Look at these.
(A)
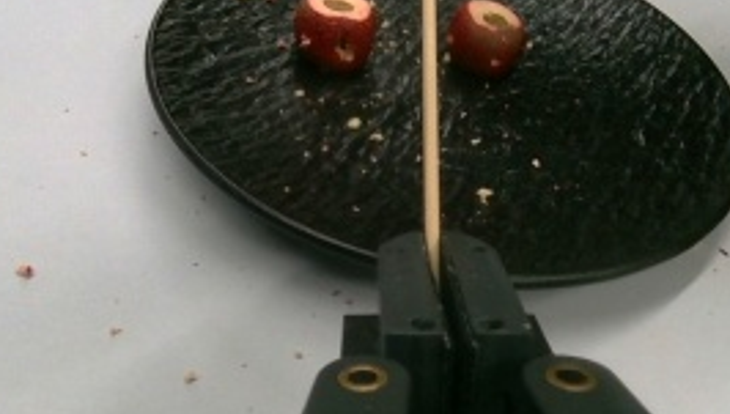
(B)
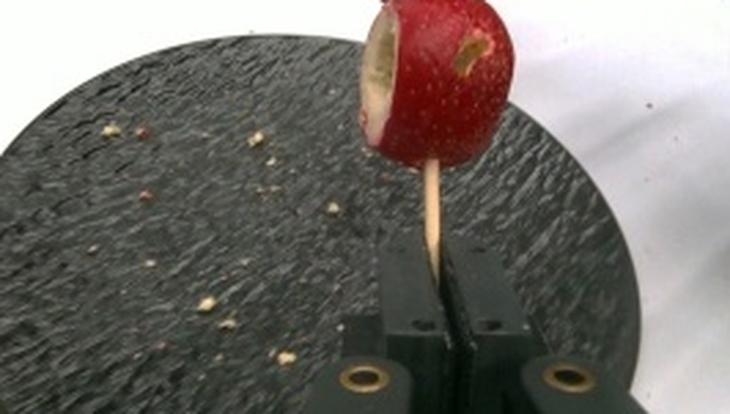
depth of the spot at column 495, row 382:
8 centimetres
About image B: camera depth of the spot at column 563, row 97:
31 centimetres
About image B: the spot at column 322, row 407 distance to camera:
6 centimetres
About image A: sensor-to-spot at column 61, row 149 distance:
19 centimetres
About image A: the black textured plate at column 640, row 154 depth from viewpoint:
20 centimetres
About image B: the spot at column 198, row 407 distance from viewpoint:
15 centimetres
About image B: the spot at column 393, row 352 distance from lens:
8 centimetres
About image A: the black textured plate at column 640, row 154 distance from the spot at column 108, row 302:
17 centimetres
